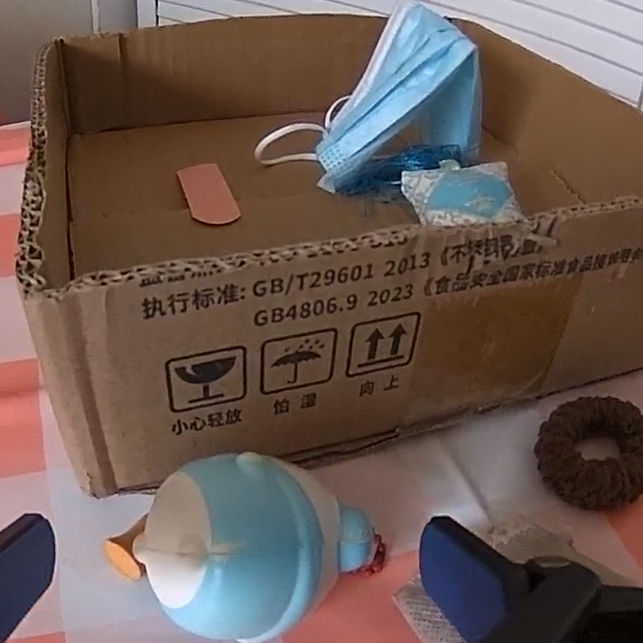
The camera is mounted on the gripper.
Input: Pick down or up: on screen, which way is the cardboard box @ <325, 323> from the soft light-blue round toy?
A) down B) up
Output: B
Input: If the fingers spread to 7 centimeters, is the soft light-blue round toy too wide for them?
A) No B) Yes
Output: A
